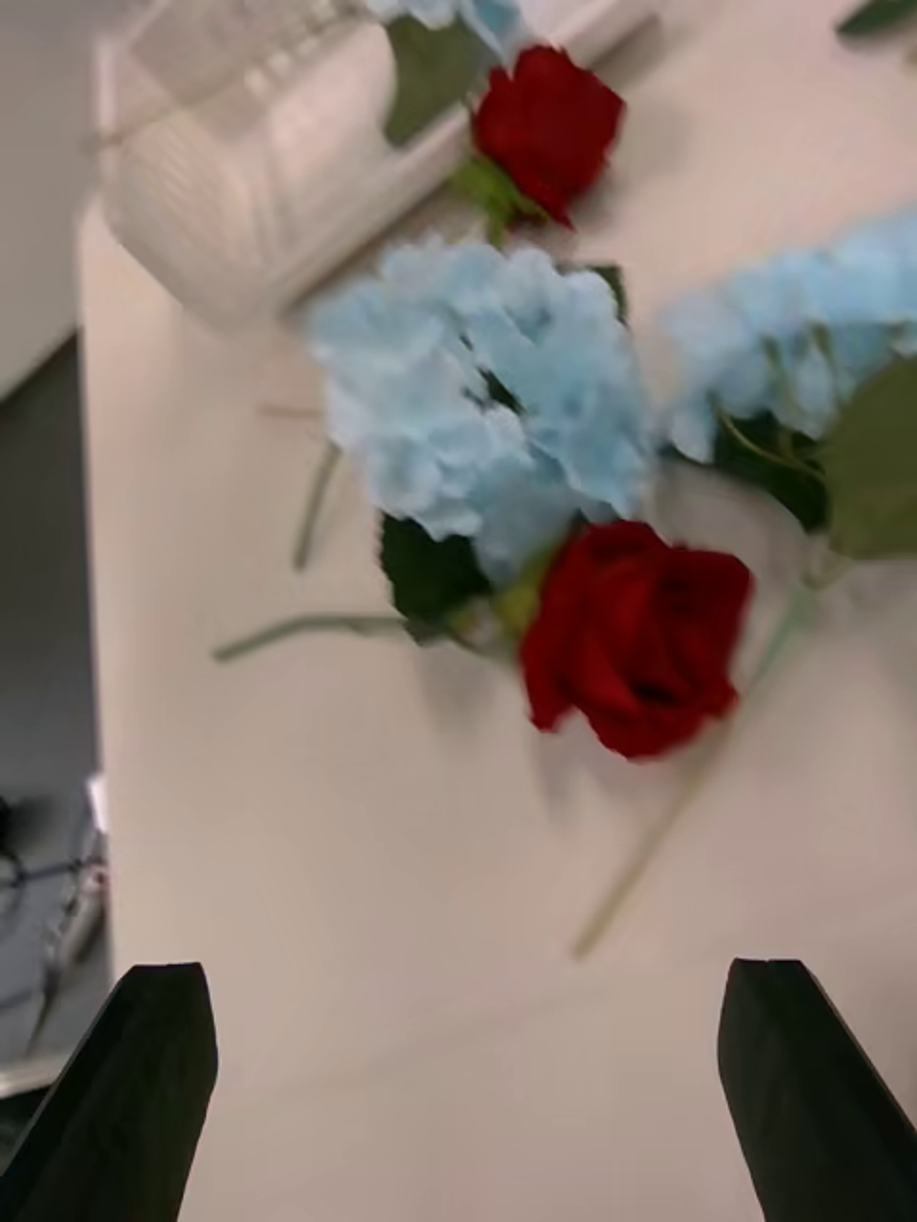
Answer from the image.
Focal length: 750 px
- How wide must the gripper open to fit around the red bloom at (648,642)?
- 7.0 cm.
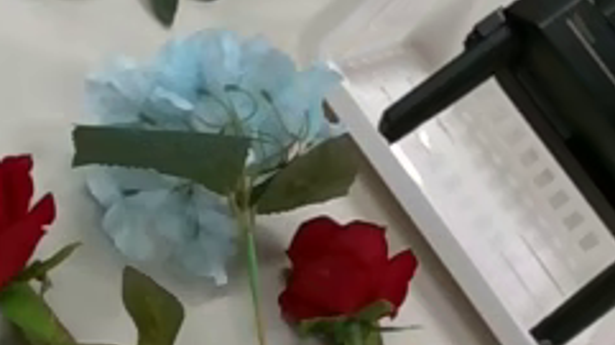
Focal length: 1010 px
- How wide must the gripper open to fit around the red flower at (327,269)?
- 5.7 cm.
